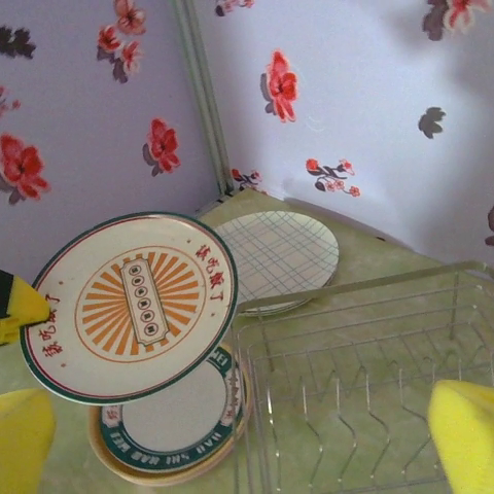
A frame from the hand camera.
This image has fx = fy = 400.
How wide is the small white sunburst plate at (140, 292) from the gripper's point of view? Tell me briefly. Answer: It measures about 175 mm.
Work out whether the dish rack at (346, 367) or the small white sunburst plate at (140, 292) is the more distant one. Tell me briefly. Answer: That would be the dish rack.
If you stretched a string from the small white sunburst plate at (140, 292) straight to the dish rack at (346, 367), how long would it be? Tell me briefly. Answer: It's about 304 mm.
